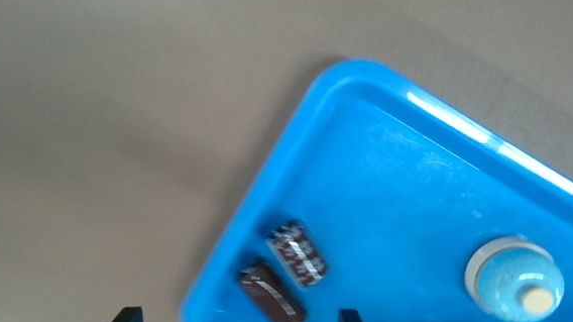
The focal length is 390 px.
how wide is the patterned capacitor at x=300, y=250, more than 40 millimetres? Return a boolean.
false
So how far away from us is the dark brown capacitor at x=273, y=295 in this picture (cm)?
30.8 centimetres from the camera.
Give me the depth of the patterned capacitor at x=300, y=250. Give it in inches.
Approximately 11.5 inches.
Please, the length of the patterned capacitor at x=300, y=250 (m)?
About 0.050 metres.
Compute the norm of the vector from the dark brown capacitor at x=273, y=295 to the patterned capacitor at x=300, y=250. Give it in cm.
Around 4.5 centimetres.
